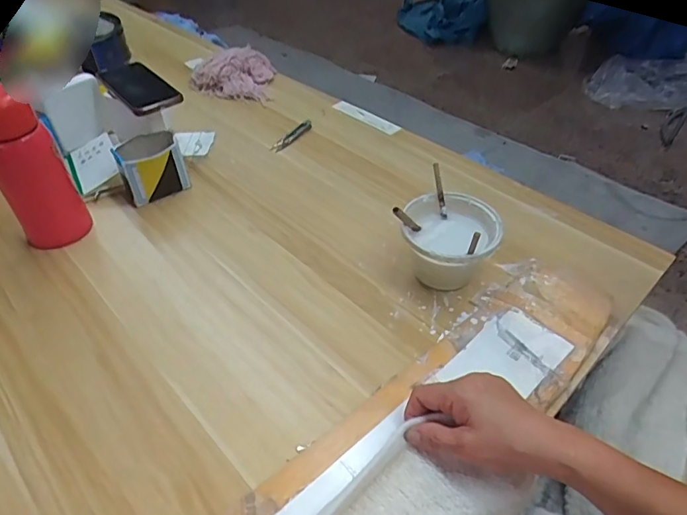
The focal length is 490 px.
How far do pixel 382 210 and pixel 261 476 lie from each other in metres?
0.39

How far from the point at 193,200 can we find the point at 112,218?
4.34 inches

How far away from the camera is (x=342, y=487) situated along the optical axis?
0.41m

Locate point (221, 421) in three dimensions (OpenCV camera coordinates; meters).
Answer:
(-0.116, 0.156, 0.463)

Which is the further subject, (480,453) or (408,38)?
(408,38)

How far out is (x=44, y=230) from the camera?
614mm

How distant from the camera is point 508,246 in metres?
0.63

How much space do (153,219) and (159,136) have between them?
0.384 ft

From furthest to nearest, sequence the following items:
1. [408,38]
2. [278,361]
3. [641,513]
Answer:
[408,38]
[278,361]
[641,513]

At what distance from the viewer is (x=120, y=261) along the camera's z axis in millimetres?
613

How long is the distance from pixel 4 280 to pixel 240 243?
11.20 inches

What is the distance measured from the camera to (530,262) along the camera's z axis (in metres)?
0.61

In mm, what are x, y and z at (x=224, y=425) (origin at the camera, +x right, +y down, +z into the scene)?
(-112, 159, 462)

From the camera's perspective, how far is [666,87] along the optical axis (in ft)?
7.19

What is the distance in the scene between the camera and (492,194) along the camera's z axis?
2.352ft

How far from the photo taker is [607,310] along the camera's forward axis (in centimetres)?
55.5

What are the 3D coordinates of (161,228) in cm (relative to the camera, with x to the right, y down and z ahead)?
(-24.7, -4.0, 66.1)

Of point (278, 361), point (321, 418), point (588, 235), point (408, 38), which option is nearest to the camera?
point (321, 418)

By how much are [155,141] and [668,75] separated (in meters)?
2.42

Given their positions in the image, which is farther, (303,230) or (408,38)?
(408,38)

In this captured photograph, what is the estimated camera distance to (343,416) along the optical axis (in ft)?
1.52

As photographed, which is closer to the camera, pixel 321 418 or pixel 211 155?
pixel 321 418

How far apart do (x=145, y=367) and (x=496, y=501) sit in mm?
356
